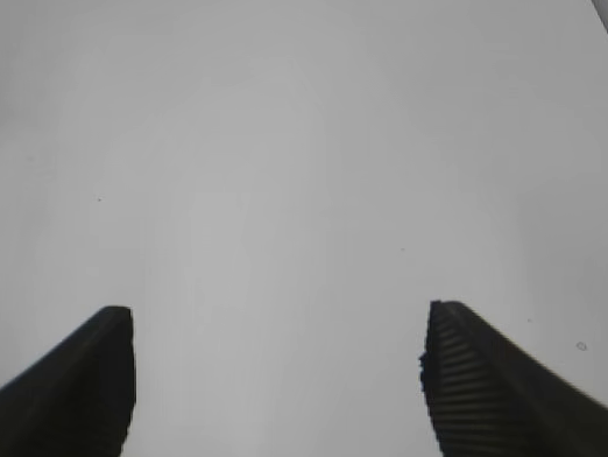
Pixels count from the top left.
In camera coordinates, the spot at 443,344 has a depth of 11.0 cm.
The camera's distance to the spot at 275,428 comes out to 33.4 cm.
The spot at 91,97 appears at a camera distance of 49.0 cm.
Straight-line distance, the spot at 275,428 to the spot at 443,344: 24.8 cm.
